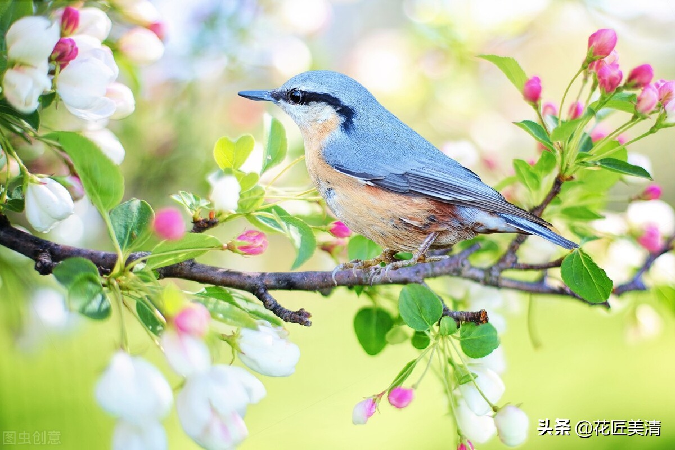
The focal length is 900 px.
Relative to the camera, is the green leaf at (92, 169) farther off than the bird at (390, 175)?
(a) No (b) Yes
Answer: (a)
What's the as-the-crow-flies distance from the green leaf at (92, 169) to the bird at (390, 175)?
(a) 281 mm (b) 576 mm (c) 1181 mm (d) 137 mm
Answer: (d)
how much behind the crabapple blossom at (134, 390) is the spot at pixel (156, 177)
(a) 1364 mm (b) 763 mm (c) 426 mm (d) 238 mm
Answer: (d)
